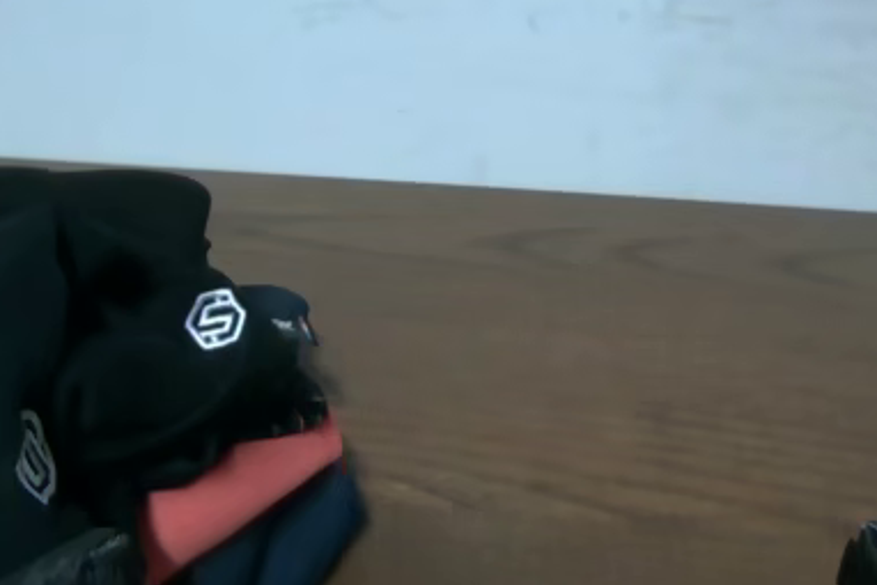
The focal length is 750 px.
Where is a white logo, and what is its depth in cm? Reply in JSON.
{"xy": [37, 464], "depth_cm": 16.8}
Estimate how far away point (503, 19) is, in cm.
55.1
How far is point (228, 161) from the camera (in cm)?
62.2
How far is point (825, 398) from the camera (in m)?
0.393
